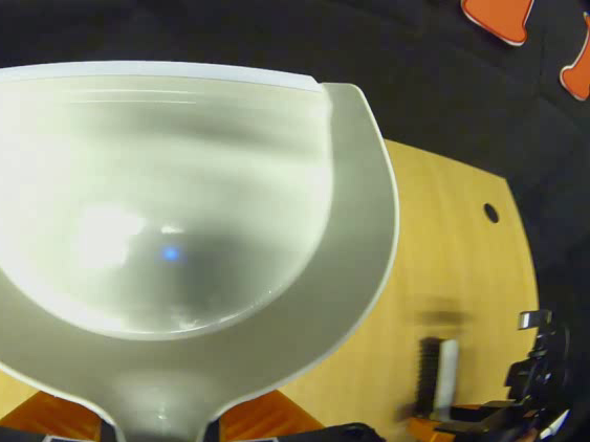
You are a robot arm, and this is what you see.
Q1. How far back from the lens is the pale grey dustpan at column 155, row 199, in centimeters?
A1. Depth: 14.4 cm.

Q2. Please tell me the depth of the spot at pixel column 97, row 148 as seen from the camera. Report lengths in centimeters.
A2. The spot at pixel column 97, row 148 sits about 13.2 cm away.

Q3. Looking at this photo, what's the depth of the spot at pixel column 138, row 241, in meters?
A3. 0.138 m from the camera.

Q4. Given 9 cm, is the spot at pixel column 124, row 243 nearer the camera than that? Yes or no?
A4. no

